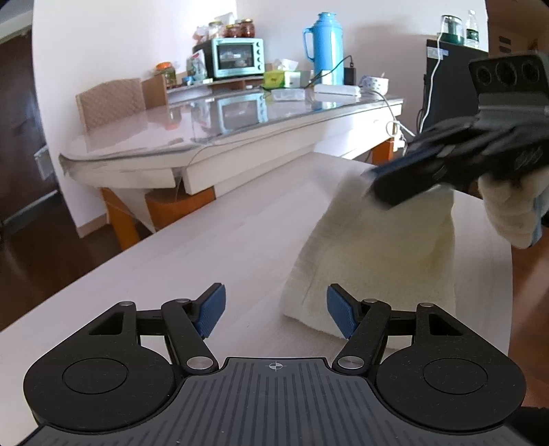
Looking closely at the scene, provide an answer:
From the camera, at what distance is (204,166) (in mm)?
320

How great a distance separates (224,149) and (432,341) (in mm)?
320

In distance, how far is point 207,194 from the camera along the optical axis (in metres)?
0.36

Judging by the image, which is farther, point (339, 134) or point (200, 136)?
point (339, 134)

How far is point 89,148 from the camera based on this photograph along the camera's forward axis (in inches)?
15.57

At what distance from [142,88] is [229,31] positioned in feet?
2.43

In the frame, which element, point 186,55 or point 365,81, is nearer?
point 365,81

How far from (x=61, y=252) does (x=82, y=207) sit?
0.37 m

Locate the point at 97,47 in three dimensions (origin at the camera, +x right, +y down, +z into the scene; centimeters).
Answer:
(-113.3, -114.2, 103.5)

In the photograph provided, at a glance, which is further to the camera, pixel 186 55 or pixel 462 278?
pixel 186 55

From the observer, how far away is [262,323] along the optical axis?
0.628 feet

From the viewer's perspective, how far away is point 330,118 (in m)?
0.50

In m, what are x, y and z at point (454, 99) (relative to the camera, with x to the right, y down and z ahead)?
(0.750, -0.530, 0.778)

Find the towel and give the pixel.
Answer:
(377, 254)

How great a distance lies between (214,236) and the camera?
29.5 cm

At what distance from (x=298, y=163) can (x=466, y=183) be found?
373mm

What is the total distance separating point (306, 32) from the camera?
83.2cm

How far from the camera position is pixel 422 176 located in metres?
0.12
